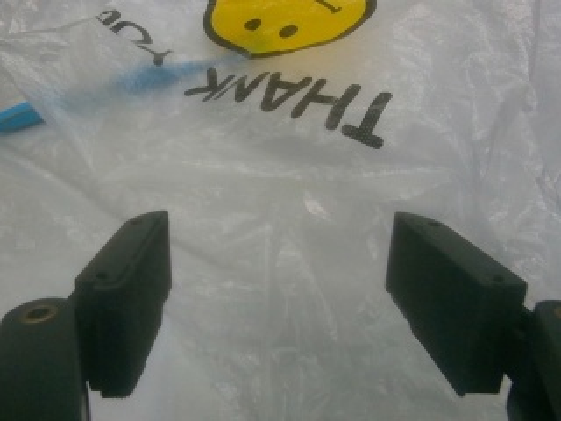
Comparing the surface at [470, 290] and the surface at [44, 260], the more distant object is the surface at [44, 260].
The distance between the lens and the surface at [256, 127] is 0.212 m.
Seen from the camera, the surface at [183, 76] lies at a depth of 0.242 m.
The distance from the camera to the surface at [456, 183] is 0.182 m.
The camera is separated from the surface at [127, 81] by 0.241 m.
